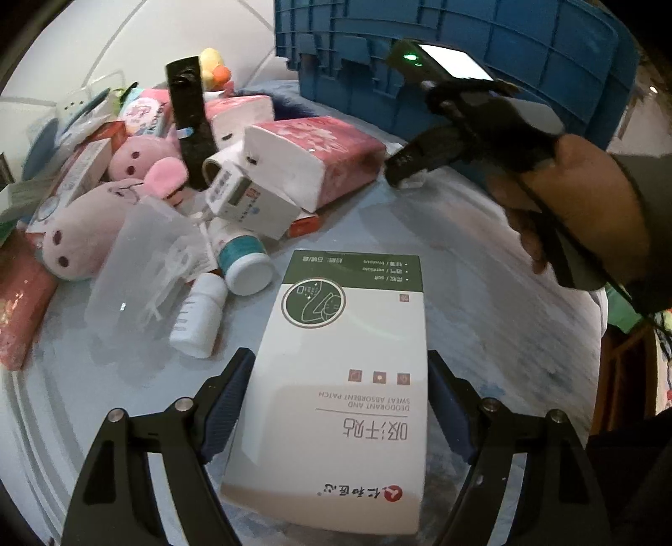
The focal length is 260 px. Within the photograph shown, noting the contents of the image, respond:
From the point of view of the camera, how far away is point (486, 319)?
18.0cm

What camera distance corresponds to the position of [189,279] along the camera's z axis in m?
0.15

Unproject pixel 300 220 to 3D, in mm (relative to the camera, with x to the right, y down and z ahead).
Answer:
(-27, -50, 196)

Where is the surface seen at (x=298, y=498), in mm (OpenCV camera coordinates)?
(-13, 75, 66)

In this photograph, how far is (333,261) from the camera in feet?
0.47

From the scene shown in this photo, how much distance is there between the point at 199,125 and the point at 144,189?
0.353ft

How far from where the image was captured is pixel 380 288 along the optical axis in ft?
0.42

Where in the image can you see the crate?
(504, 50)

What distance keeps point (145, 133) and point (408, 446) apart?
0.36 meters

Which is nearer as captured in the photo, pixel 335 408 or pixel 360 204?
pixel 335 408

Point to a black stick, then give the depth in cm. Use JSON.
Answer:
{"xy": [191, 122], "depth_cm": 19.0}

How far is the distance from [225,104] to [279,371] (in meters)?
0.29

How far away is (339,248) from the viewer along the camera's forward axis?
0.673ft

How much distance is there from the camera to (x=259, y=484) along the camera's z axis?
0.07 meters

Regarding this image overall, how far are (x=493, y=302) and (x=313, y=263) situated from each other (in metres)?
0.16

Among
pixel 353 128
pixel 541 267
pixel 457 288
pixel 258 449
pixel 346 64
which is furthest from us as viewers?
pixel 346 64

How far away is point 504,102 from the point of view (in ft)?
0.29

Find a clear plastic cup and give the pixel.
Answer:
(139, 269)

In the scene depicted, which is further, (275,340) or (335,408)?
(275,340)

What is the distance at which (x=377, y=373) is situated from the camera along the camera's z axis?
0.325 feet
